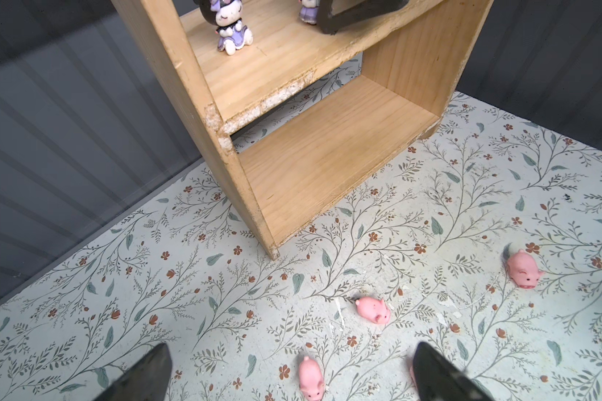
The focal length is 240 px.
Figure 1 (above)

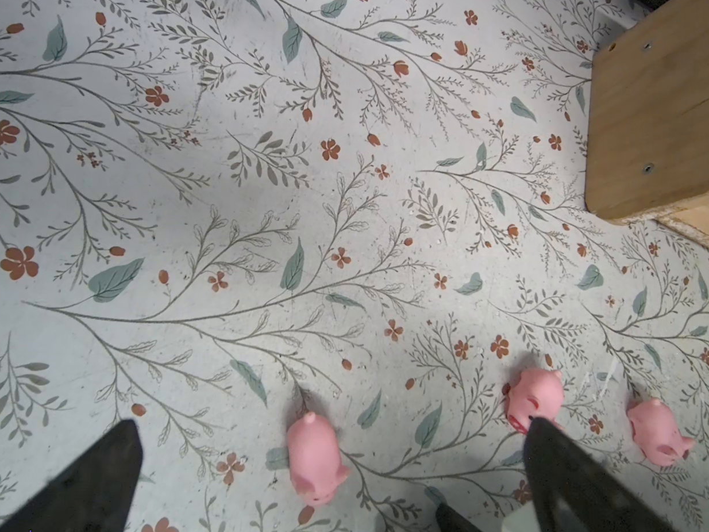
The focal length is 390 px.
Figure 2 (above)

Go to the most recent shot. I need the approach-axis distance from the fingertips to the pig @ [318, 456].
That'd be 0.081 metres.

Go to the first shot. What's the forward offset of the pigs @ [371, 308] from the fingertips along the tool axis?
Something like 0.193 metres.

